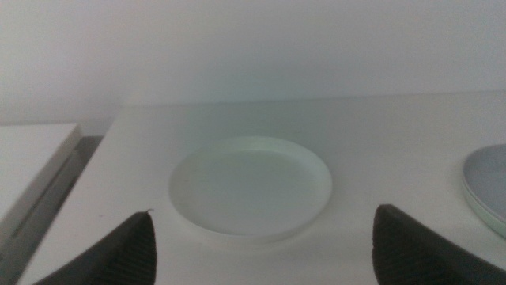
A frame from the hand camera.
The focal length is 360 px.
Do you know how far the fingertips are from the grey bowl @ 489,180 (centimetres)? 41.0 centimetres.
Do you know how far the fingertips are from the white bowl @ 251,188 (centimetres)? 31.0 centimetres.
